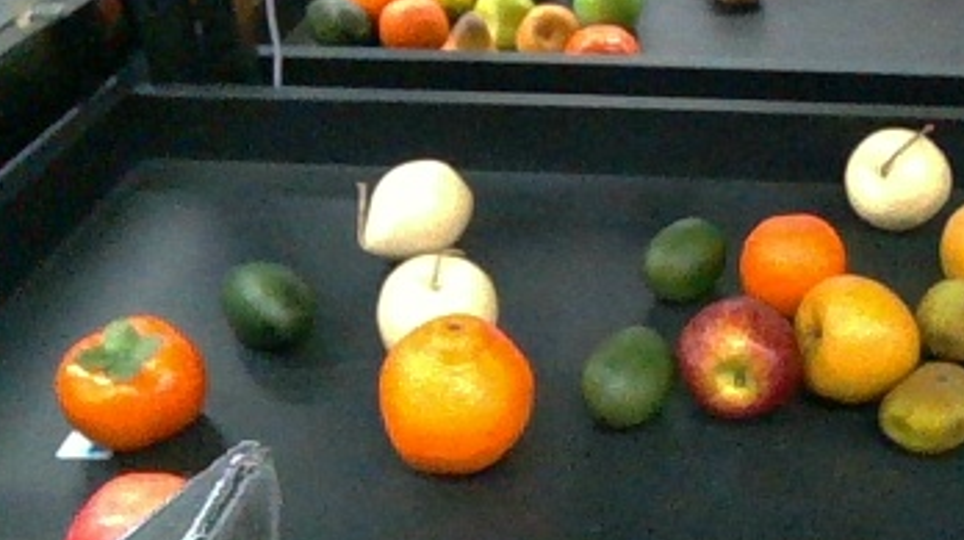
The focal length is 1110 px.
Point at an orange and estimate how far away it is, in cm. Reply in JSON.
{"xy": [455, 380], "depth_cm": 66.2}
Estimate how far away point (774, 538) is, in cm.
65.2
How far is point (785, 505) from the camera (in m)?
0.676
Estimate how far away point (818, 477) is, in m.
0.694
